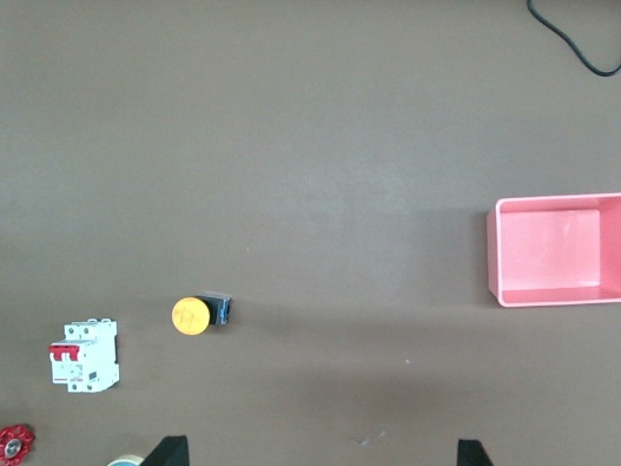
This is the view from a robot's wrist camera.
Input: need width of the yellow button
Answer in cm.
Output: 3.7 cm
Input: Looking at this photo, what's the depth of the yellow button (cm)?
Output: 46.0 cm
